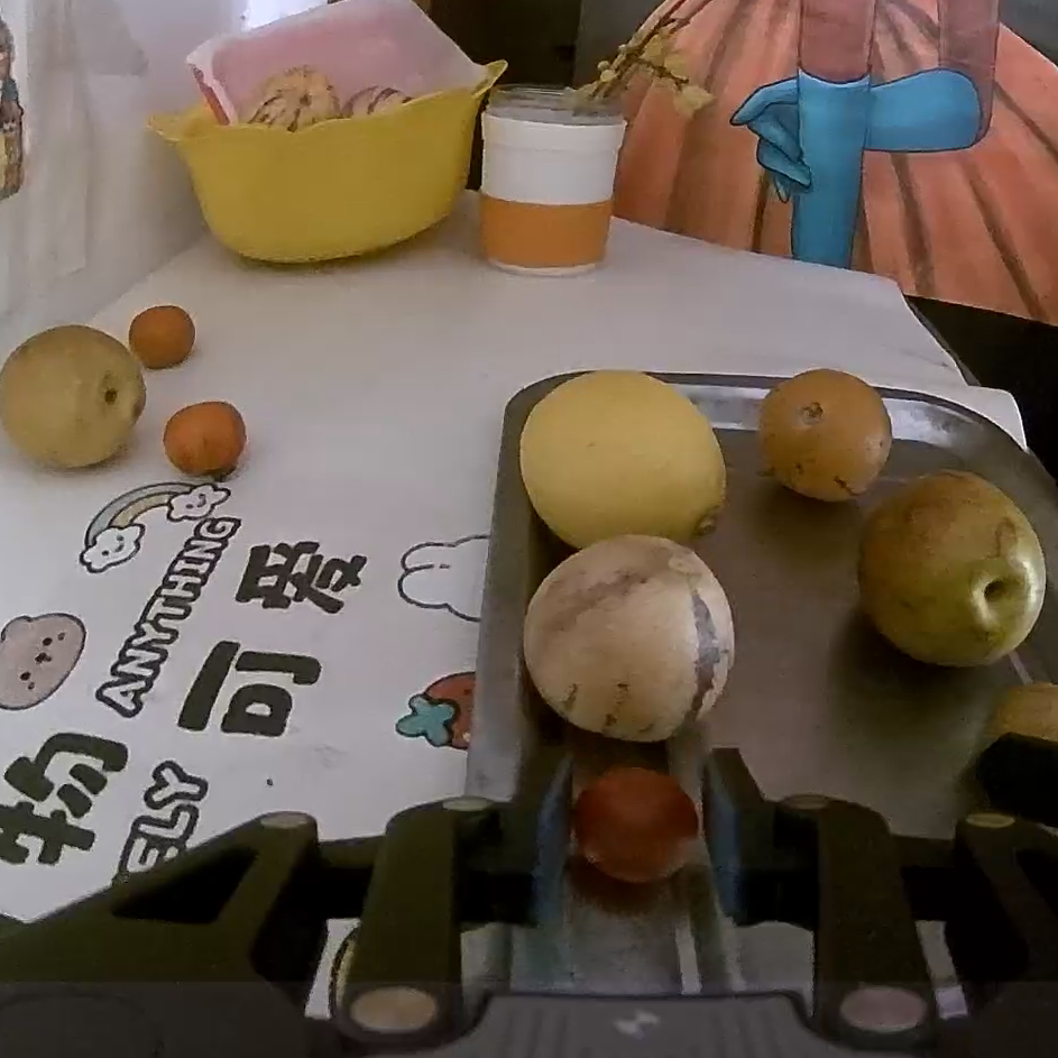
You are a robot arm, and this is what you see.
Q1. Suppose the brown-orange fruit near (x=826, y=450) is rotated so it points at the loose pear near (x=70, y=396). Does it then point right or left in the camera's view?
A1. left

Q2. If you edit the photo so the loose pear near (x=70, y=396) and the small red fruit near (x=636, y=824) trade places, would the small red fruit near (x=636, y=824) then be on the right or left of the loose pear near (x=70, y=396)?
A2. left

Q3. Going to the green-yellow pear near (x=951, y=569) after the small red fruit near (x=636, y=824), would the gripper head right or left?
A3. right

Q4. If air were blown at the white printed table cover near (x=318, y=415) from the outside inward toward the photo's middle, which way would the white printed table cover near (x=318, y=415) be pushed, right or left?
A4. right

Q5. Reading the photo row by row from the bottom, which of the striped pale melon or the loose pear near (x=70, y=396) would you reach first?
A5. the striped pale melon

Q6. With the camera held level facing north, which way from centre lies the white printed table cover near (x=318, y=415), east or west?
A6. west

